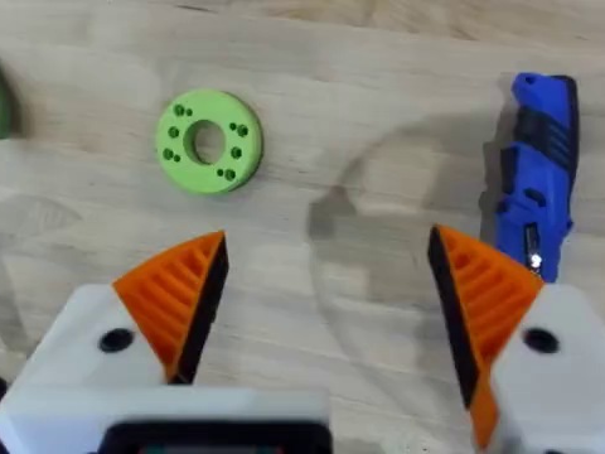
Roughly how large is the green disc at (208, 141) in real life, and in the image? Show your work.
Real size ≈ 9.2 cm
Endpoints: (156, 141), (261, 141)
Apparent size = 261 − 156 = 105 px
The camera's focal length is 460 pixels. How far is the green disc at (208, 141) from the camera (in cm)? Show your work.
Distance from the camera = focal length × real size / apparent size = 460 × 9.2 / 105 = 40.3 cm
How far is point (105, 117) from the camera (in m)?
0.424
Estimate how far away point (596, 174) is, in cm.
36.9
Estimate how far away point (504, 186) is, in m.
0.359
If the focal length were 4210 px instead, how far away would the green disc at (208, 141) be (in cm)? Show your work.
Distance from the camera = focal length × real size / apparent size = 4210 × 9.2 / 105 = 368.9 cm
